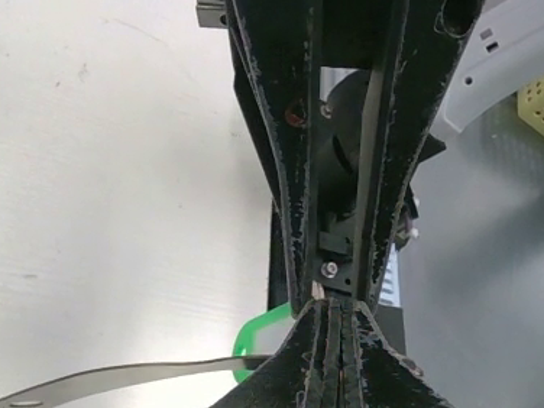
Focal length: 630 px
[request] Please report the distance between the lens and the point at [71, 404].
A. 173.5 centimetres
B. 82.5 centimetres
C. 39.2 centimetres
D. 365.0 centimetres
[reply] C.
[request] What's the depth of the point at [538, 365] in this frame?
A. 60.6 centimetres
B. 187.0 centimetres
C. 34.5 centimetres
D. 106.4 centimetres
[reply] A.
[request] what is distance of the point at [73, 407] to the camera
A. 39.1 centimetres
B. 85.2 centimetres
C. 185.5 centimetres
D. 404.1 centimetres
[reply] A.
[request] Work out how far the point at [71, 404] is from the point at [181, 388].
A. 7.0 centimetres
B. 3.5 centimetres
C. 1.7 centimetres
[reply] A.
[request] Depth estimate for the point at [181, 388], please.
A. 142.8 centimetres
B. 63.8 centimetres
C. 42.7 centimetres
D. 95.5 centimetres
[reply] C.
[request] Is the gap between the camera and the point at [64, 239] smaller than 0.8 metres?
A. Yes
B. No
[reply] A.
